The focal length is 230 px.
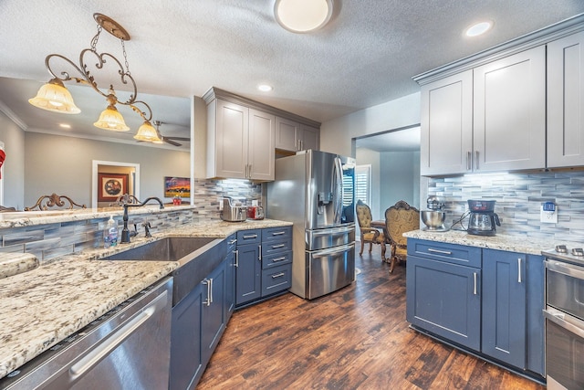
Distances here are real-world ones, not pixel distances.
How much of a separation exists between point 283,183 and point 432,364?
2.25 meters

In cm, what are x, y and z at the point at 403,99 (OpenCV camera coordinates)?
(138, -118, 287)

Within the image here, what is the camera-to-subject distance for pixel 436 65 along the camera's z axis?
2156mm

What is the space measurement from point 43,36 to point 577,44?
385 centimetres

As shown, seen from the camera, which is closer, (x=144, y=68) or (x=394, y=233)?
(x=144, y=68)

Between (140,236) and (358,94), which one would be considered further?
(358,94)

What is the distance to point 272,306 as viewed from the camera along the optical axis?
8.33 ft

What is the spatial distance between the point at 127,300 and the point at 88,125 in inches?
206

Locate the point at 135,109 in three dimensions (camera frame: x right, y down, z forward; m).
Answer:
(-1.39, -0.76, 2.06)

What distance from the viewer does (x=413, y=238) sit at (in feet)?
6.65

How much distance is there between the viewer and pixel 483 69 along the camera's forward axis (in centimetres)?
195

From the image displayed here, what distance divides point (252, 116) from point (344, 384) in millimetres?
2834

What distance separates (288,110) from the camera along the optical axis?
3301 mm

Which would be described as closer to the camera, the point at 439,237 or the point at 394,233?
the point at 439,237

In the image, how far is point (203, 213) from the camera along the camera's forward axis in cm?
288

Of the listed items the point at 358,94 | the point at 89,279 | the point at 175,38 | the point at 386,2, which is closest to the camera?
the point at 89,279

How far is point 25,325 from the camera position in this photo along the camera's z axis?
0.56 m

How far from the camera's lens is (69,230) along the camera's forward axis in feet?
4.22

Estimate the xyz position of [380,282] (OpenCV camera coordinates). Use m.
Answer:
(1.23, 1.22, 3.23)

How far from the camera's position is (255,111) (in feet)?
9.96

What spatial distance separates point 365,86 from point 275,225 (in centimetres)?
187

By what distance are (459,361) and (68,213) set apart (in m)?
2.83

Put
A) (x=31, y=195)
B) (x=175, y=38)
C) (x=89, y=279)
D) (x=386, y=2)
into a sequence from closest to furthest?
(x=89, y=279), (x=386, y=2), (x=175, y=38), (x=31, y=195)
